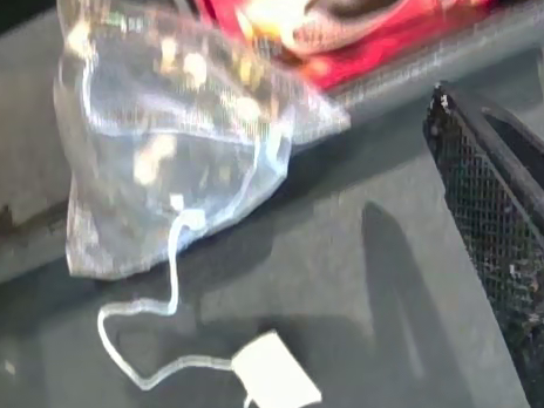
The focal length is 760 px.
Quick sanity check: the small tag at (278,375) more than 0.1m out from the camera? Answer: yes
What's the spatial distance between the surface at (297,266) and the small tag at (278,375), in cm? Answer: 3.1cm
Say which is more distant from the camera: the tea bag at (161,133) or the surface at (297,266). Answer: the surface at (297,266)
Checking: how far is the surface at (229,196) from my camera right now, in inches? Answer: 5.3in
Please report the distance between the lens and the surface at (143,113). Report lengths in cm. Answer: 12.7cm
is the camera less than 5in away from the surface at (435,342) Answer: no
